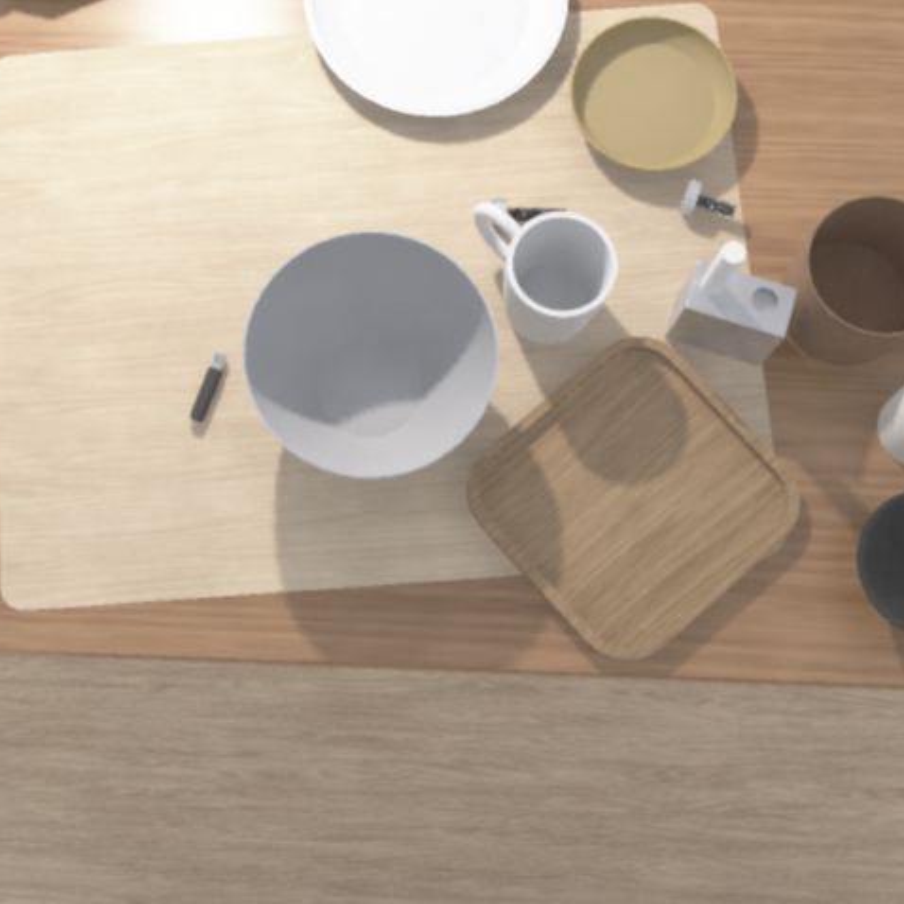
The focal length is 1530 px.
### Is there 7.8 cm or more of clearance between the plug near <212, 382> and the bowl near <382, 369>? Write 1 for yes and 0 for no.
0

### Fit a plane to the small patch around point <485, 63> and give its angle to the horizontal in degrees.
0

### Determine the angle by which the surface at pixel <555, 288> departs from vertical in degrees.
90

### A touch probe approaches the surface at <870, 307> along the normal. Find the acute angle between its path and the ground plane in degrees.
90

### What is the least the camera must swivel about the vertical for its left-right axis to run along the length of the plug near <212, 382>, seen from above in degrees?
71

